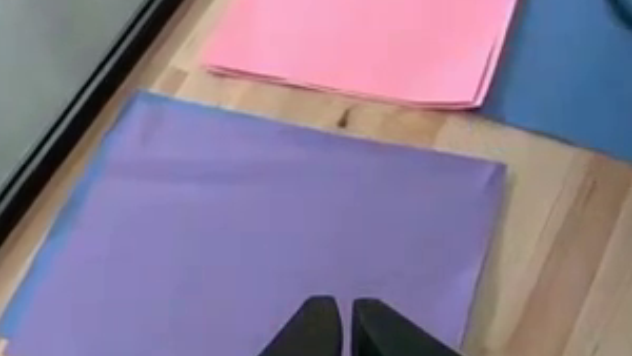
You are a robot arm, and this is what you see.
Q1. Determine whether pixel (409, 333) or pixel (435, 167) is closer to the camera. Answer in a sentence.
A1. Pixel (409, 333) is nearer the lens.

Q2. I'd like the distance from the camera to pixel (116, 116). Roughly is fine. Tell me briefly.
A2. Approximately 23 in.

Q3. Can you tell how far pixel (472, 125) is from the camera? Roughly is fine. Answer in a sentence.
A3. The camera is 20 in from pixel (472, 125).

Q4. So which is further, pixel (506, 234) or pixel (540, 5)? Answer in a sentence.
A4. I think pixel (540, 5).

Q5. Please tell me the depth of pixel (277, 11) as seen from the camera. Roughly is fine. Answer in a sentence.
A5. I'd say 24 in.

